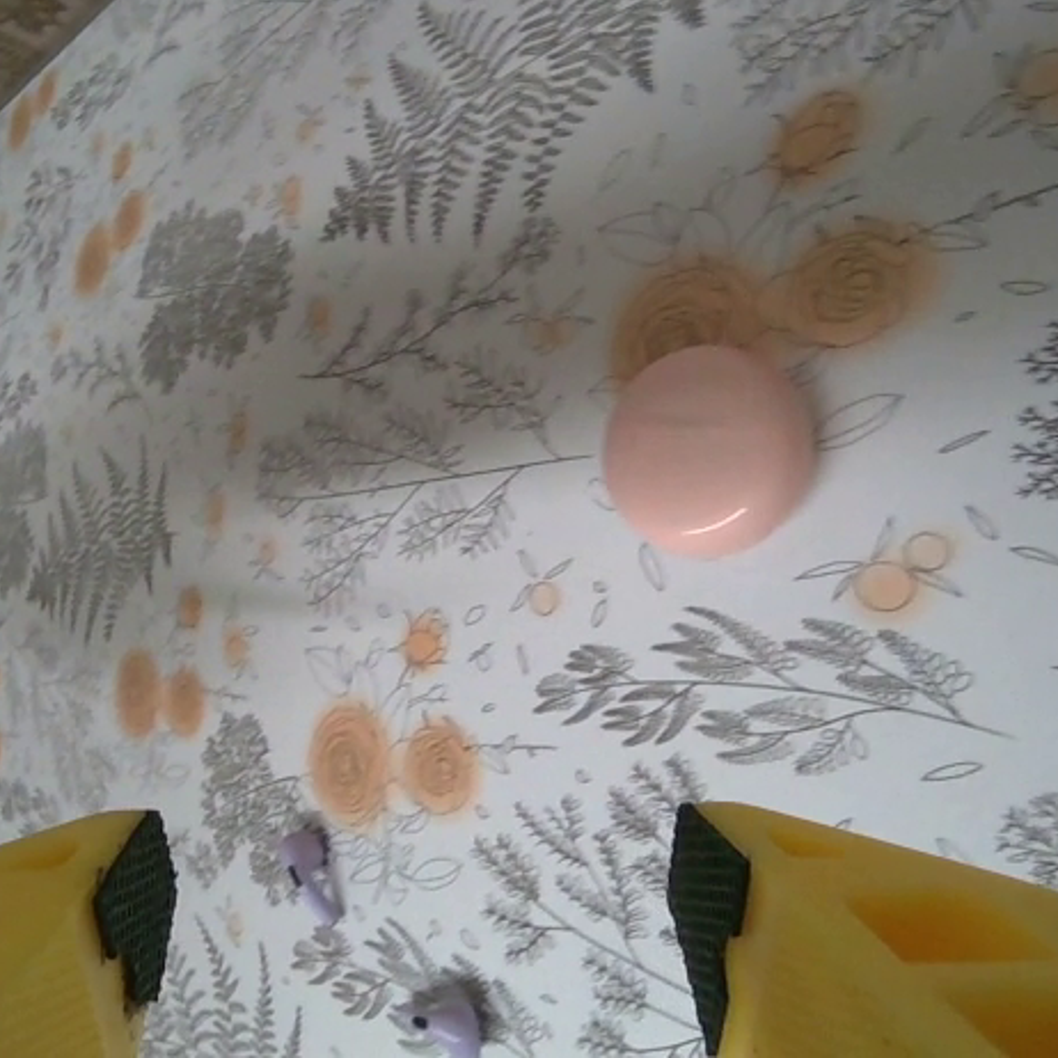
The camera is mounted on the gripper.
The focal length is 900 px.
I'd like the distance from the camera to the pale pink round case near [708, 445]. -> Approximately 199 millimetres.
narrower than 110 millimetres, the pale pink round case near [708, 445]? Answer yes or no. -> Yes.
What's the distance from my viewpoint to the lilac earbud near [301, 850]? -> Approximately 301 millimetres.
